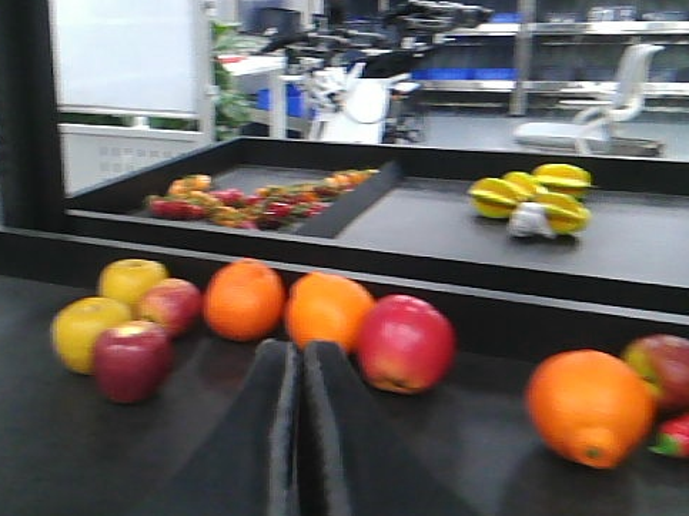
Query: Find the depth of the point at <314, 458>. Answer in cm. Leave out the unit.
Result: 9.3
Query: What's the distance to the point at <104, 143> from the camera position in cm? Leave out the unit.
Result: 174.7
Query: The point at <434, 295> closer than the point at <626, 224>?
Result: yes
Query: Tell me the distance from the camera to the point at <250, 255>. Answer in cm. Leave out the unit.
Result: 98.2
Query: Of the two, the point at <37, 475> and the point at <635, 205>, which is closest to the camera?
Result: point at <37, 475>
